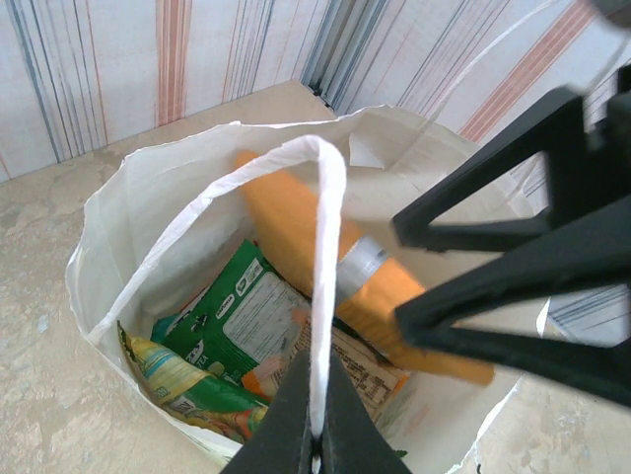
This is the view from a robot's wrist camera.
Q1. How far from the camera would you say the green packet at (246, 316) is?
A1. 27.8 cm

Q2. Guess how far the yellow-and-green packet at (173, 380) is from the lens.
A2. 20.4 cm

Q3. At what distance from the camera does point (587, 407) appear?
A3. 48.4 cm

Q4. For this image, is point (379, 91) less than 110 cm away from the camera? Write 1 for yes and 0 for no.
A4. 1

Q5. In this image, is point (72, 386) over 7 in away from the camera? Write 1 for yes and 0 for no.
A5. 1

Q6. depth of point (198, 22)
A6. 41.6 cm

